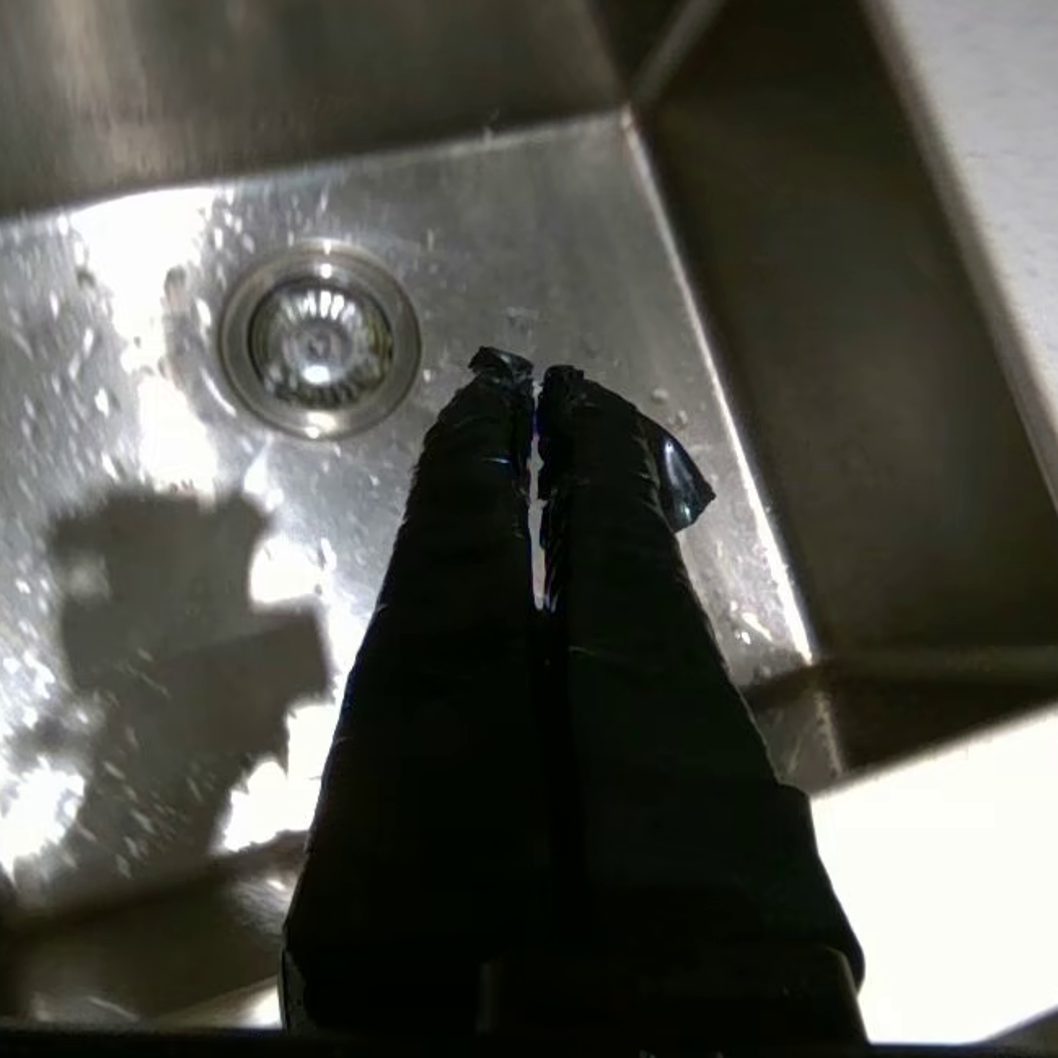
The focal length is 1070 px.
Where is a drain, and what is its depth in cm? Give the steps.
Pixel: (315, 331)
Endpoints: (232, 385), (404, 299)
Apparent span = √((404 − 232)² + (385 − 299)²) = 192 px
Physical span ≈ 11.4 cm
Depth = focal length × physical span / apparent span = 1070 × 11.4 / 192 = 63.5 cm
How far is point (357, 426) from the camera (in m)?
0.619
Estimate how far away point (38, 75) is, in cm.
48.5
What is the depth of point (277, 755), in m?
0.576
